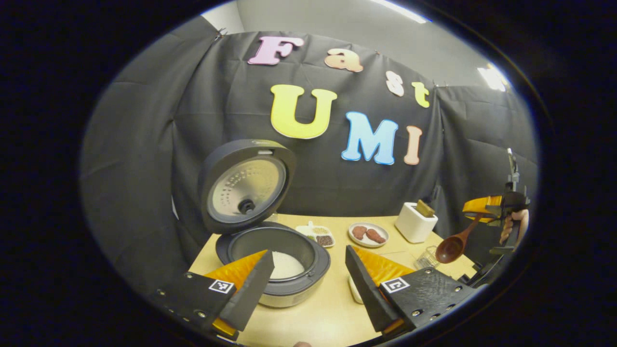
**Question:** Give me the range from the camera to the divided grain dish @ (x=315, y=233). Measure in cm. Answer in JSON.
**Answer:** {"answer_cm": 66.0}

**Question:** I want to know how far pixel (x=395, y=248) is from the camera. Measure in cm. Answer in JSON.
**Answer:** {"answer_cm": 58.4}

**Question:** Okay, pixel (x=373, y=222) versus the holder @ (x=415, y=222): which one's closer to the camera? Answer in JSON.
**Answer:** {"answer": "holder @ (x=415, y=222)"}

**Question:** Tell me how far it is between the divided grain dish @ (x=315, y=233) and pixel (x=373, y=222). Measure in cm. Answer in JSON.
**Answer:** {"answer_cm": 41.2}

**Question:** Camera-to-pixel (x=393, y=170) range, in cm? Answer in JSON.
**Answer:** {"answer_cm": 91.3}

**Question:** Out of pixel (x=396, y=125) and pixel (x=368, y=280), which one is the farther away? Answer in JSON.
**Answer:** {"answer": "pixel (x=396, y=125)"}

